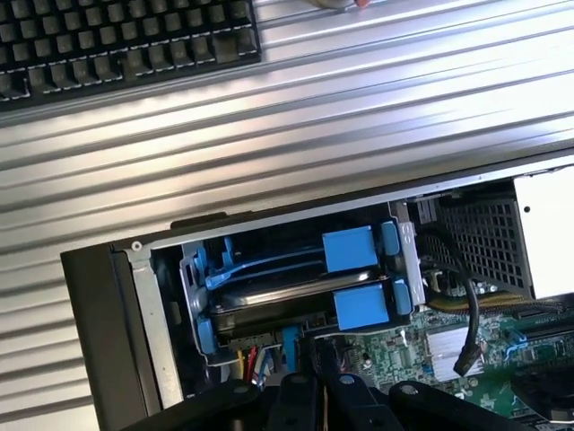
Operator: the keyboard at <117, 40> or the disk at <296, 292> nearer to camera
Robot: The disk
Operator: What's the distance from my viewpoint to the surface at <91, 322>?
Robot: About 6.8 in
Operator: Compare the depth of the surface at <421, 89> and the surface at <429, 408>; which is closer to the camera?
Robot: The surface at <429, 408>
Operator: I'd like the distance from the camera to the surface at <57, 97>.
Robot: About 12.8 in
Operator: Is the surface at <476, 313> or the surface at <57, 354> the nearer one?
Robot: The surface at <476, 313>
